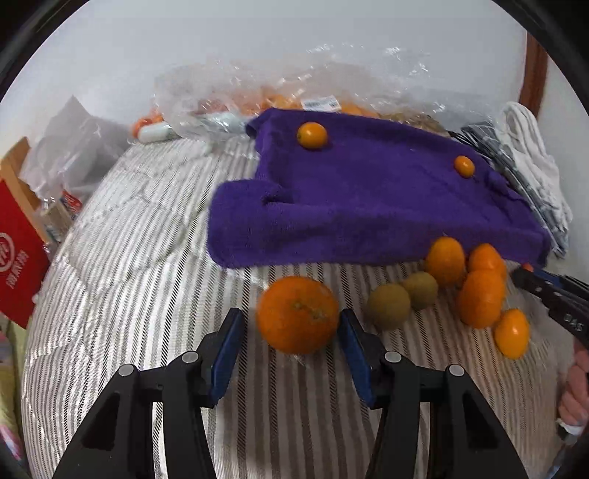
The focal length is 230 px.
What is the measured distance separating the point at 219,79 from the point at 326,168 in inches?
9.18

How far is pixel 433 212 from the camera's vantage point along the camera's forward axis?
185mm

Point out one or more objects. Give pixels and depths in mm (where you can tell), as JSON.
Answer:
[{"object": "red paper bag", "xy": [18, 254]}, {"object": "grey-and-white striped quilt", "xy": [147, 258], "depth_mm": 147}, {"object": "big round orange", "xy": [297, 313], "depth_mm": 96}]

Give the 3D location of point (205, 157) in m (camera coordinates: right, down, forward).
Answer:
(-0.102, -0.116, 0.238)

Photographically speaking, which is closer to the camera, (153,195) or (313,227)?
(313,227)

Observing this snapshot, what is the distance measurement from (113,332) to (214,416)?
0.282ft

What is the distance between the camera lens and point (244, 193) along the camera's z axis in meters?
0.125

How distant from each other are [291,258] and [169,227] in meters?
0.107

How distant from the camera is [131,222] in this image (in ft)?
0.558

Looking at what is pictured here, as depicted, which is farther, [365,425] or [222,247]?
[222,247]

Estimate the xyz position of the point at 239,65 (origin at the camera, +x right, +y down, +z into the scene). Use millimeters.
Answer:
(-83, -311, 265)

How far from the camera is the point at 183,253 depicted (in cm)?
15.2

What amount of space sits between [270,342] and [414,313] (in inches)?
3.69

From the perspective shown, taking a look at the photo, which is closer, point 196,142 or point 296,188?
point 296,188

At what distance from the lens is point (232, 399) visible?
0.096 m

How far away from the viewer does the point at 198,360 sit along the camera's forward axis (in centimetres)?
7.0

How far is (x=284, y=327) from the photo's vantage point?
0.096 m

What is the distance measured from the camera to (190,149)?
0.254m
